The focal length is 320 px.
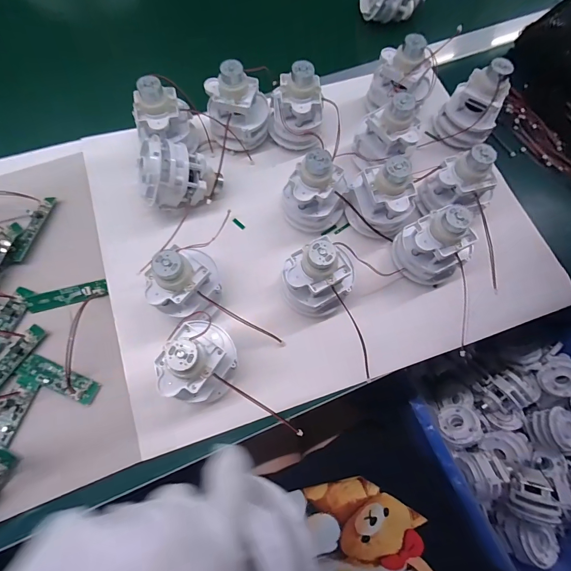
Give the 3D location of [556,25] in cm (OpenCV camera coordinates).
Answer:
(35.4, -34.0, 44.1)

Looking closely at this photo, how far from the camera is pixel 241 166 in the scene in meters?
0.403

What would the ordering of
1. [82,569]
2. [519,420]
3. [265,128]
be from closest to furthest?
[82,569]
[265,128]
[519,420]

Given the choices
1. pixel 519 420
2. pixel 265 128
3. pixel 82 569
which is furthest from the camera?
pixel 519 420

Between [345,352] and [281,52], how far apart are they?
1.041 metres

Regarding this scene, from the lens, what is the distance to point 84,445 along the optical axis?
28.8 centimetres

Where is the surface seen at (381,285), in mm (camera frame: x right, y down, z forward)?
(107, 0, 364)

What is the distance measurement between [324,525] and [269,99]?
1.523ft

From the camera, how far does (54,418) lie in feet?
0.966

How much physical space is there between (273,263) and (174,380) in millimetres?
168

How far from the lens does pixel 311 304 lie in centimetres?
31.0

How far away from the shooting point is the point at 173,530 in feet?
0.382

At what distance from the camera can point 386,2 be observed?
468 millimetres

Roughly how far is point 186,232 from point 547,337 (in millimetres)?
705

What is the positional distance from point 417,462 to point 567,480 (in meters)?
0.305

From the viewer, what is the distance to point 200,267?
291 mm

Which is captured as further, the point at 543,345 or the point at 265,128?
the point at 543,345

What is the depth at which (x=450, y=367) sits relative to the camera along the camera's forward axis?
2.011ft

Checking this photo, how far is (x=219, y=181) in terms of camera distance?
0.367m

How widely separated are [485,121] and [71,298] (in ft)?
1.622

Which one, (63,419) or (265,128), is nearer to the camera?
(63,419)

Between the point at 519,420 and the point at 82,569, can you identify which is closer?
the point at 82,569

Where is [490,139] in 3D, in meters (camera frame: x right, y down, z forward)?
(0.265, -0.189, 0.430)
